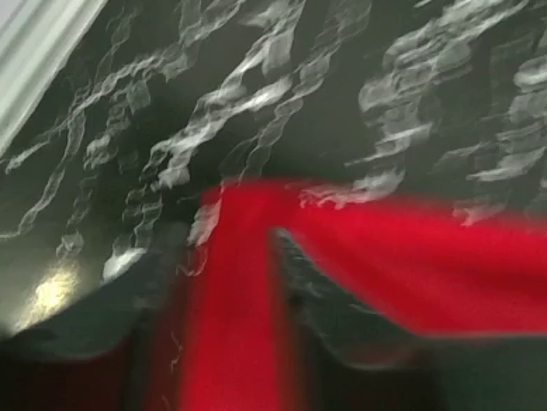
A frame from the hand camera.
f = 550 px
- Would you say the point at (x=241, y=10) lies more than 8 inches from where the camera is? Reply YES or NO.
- YES.
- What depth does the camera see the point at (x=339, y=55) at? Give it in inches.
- 17.6 inches.
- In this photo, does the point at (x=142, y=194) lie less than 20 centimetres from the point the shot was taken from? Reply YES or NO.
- NO.
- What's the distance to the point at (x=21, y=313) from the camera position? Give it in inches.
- 14.3 inches.
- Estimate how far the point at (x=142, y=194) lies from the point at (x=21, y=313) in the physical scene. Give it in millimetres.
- 114 millimetres.
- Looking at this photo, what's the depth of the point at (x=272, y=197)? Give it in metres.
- 0.415 metres.
